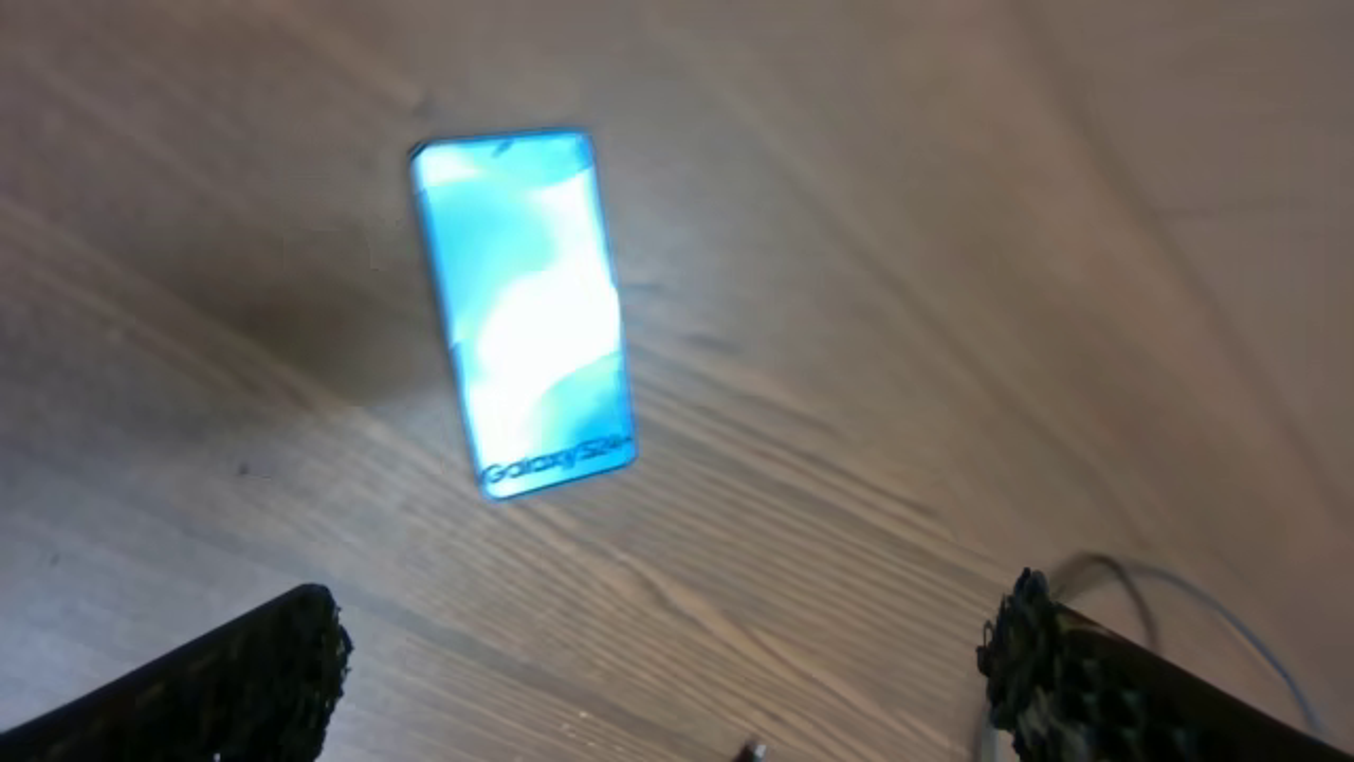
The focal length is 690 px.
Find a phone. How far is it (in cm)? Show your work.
Location: (504, 187)
Edge pixels: (496, 135), (568, 479)
Span in the image = sqrt((568 - 496)^2 + (479 - 135)^2) = 351 px
Real span ≈ 15.5 cm
Depth = focal length * real span / span in the image = 690 * 15.5 / 351 = 30.5 cm
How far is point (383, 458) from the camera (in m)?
0.30
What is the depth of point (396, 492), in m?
0.30
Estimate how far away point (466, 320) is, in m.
0.29
